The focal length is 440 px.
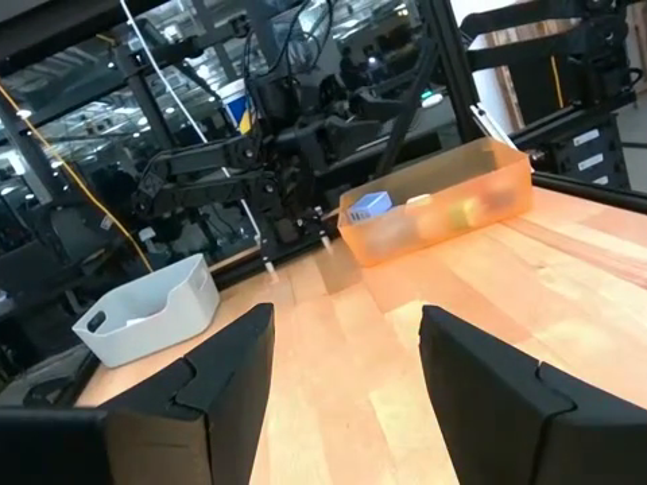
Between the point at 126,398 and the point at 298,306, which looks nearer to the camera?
the point at 126,398

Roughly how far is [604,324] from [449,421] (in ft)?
1.03

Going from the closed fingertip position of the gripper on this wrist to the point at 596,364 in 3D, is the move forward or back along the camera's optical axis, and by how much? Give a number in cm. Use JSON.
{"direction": "forward", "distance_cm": 19.8}

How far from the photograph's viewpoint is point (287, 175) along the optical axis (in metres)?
0.71

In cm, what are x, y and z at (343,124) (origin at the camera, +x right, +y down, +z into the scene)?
(2.6, -16.0, 59.6)

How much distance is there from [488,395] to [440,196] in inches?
19.92

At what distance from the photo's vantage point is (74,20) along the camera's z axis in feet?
7.87

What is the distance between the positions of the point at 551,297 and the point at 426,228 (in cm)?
20.8

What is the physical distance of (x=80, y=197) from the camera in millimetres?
2797

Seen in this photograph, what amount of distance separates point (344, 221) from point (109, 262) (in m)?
1.91

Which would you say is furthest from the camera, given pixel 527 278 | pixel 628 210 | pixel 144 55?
pixel 144 55

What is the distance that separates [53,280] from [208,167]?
1765 mm

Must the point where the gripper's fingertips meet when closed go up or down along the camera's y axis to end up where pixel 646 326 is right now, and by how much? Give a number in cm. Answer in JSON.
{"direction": "down", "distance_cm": 4.1}

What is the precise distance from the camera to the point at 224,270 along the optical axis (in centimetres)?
80.8

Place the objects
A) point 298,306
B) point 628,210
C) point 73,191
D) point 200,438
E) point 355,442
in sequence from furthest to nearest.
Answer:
point 73,191
point 298,306
point 628,210
point 355,442
point 200,438

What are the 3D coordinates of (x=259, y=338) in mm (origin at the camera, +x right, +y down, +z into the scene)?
(-13, 19, 84)

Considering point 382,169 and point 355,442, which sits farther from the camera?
point 382,169

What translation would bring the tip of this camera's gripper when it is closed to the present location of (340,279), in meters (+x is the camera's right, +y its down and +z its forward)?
(0.017, 0.031, 0.497)

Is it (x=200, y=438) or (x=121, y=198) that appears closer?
(x=200, y=438)

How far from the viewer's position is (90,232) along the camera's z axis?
8.631 feet

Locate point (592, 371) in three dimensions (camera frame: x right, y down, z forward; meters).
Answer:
(0.184, 0.088, 0.304)

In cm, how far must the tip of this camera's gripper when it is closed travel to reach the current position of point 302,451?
27.4

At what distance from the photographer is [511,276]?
1.461ft

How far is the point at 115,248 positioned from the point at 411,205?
2.12 m

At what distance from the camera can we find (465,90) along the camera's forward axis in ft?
2.38

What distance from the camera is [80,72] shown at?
3.01m

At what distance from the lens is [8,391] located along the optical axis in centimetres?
320.9
